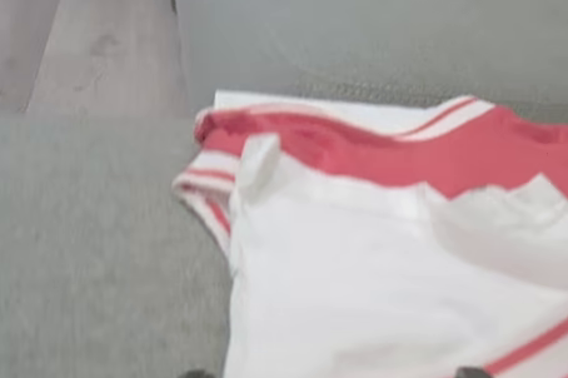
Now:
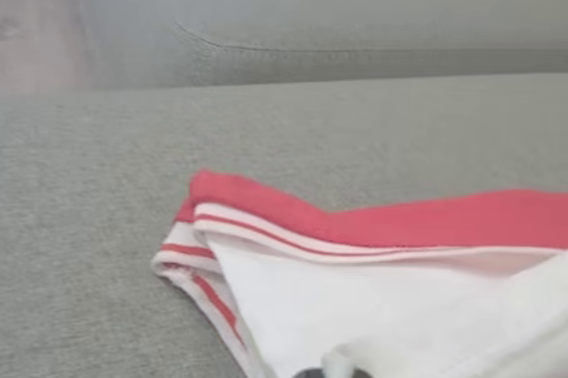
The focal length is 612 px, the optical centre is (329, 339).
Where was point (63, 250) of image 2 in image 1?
[131, 316]
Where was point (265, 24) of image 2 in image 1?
[373, 62]
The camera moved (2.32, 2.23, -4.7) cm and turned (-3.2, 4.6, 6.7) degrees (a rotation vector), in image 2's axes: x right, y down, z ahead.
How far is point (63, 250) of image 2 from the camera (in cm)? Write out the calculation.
Match in image 1: (131, 316)
Lens distortion: small
Corrected for the turn = (131, 316) rotated by (3.2, -4.6, -6.7) degrees = (71, 308)
Parallax in y = 308 − 250 = 58 px
Pixels from centre = 308 − 339 = -31 px
Depth = (focal length × move down − pixels from centre × move ahead) / parallax = (612 × 2.23 − (-31) × (-4.7)) / 58 = (1364.76 − 145.7) / 58 = 1219.06 / 58 = 21.0 cm
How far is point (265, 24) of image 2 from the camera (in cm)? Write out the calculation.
Match in image 1: (373, 62)
Lens distortion: small
Corrected for the turn = (373, 62) rotated by (3.2, -4.6, -6.7) degrees = (289, 19)
Parallax in x = 289 − 265 = 24 px
Pixels from centre = 289 − 329 = -40 px
Depth = (focal length × move right − pixels from centre × move ahead) / parallax = (612 × 2.32 − (-40) × (-4.7)) / 24 = (1419.84 − 188) / 24 = 1231.84 / 24 = 51.3 cm
